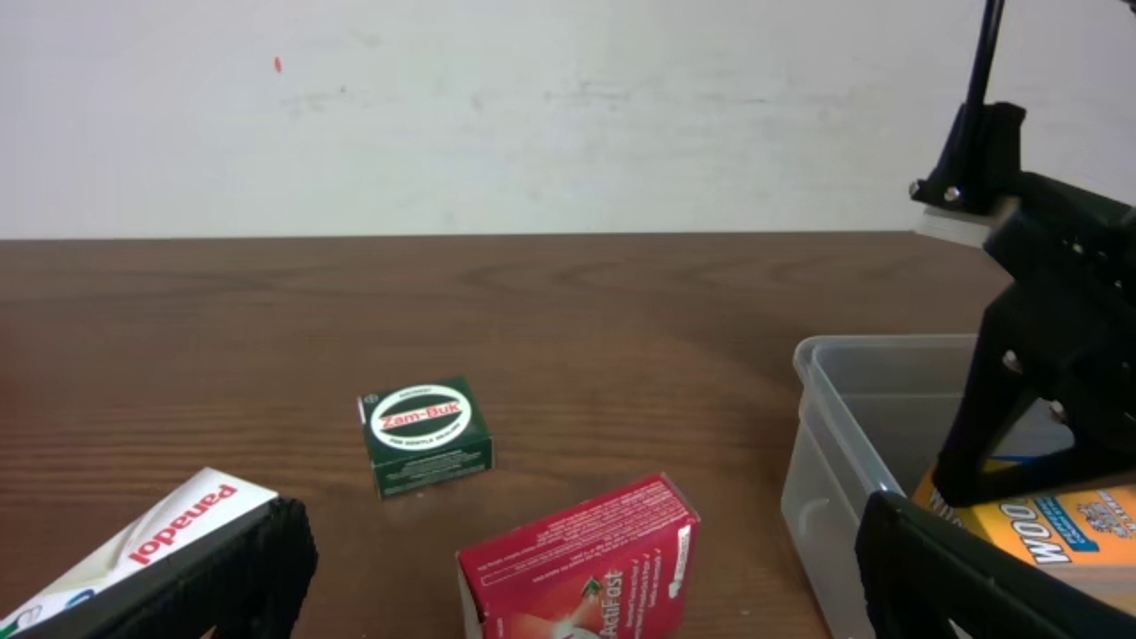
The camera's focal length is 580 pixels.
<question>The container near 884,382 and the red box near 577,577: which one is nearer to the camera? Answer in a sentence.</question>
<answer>Of the container near 884,382 and the red box near 577,577, the lower depth value goes to the red box.</answer>
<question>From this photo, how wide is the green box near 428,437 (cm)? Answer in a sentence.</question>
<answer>Width-wise, the green box near 428,437 comes in at 6.3 centimeters.</answer>
